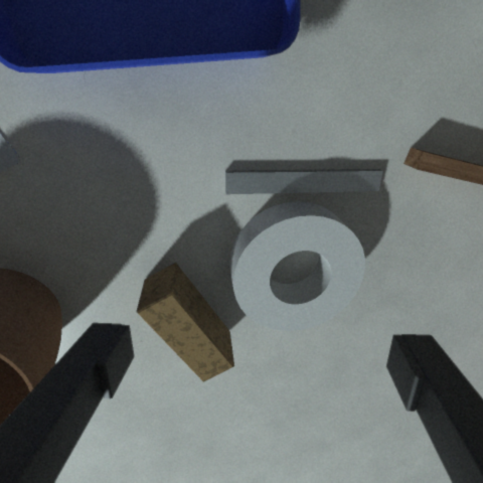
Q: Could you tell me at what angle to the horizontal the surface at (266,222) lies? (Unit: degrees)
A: About 89°.
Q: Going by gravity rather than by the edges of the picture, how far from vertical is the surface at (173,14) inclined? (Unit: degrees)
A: About 90°.
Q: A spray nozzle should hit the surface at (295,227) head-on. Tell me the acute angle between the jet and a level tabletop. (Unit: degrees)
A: About 90°.
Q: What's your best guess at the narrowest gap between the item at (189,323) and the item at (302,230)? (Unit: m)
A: About 0.019 metres.
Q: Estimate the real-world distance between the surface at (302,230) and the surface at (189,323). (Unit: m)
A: About 0.068 metres.
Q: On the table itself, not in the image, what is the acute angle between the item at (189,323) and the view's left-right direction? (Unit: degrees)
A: About 61°.
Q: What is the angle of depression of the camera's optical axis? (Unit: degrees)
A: About 62°.
